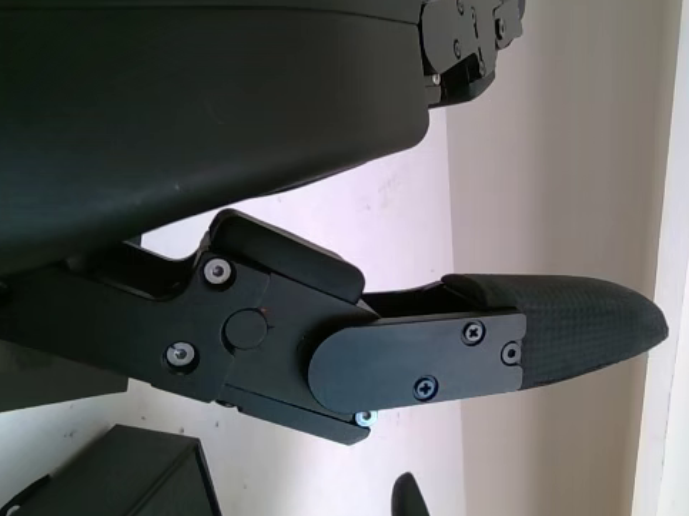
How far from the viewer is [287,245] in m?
0.081

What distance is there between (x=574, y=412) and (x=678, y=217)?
0.176 meters

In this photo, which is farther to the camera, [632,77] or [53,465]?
[632,77]

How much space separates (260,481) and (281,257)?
0.574 feet

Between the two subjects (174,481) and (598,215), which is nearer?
(174,481)

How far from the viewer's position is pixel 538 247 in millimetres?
417

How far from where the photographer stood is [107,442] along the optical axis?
155 mm

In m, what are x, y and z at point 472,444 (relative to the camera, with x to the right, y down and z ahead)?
(0.114, 0.165, 0.490)

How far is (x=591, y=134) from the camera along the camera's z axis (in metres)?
0.372

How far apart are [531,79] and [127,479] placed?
351 mm

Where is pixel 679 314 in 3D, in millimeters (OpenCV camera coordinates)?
(221, 37, 355)

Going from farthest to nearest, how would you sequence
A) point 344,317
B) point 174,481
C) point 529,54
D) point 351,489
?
point 529,54 > point 351,489 > point 174,481 > point 344,317

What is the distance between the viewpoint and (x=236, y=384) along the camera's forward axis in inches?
3.19

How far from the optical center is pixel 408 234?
1.180 ft

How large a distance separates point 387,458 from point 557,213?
21.1 cm

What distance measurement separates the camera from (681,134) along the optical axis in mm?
323

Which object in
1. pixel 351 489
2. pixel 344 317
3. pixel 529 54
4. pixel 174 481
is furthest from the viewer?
pixel 529 54

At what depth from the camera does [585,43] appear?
355mm

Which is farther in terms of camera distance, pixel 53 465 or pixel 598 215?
pixel 598 215

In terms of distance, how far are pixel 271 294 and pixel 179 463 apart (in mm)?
86

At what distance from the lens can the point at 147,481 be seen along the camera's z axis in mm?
138

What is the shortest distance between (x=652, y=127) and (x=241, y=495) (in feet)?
1.057

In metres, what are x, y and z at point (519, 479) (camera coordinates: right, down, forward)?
(0.153, 0.193, 0.479)
